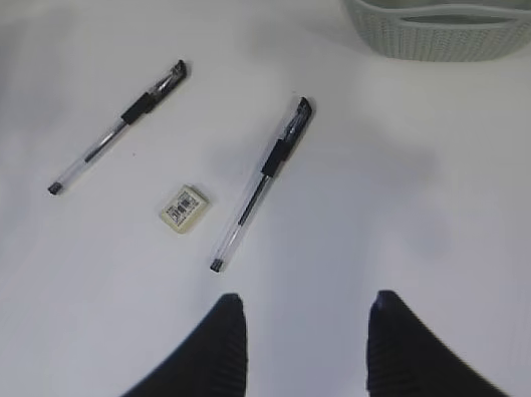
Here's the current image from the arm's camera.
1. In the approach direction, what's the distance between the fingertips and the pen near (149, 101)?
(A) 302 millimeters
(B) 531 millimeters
A
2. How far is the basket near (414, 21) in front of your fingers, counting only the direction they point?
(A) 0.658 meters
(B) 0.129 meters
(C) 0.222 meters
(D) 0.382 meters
C
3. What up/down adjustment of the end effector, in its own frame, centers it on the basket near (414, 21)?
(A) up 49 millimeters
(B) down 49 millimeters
A
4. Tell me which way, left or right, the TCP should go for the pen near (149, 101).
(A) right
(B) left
B
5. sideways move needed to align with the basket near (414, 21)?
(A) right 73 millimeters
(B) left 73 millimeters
A
